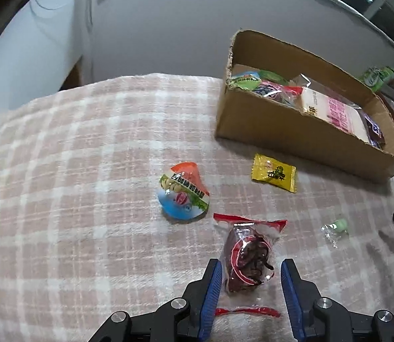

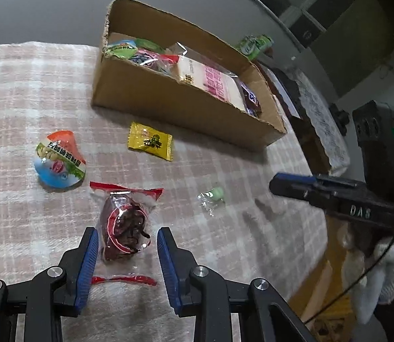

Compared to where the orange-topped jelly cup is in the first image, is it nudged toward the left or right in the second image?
left
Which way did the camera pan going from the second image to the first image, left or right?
left
